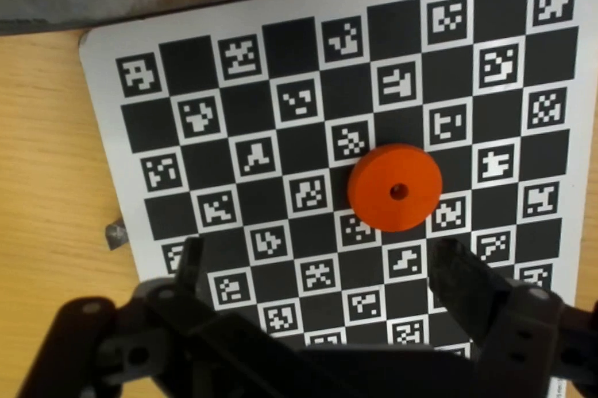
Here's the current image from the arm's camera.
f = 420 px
Q1. Estimate the camera's range to the orange disc. Measure in cm.
A1. Approximately 17.0 centimeters

Q2. In this image, is the orange disc narrower than 7 centimeters?
A2. Yes

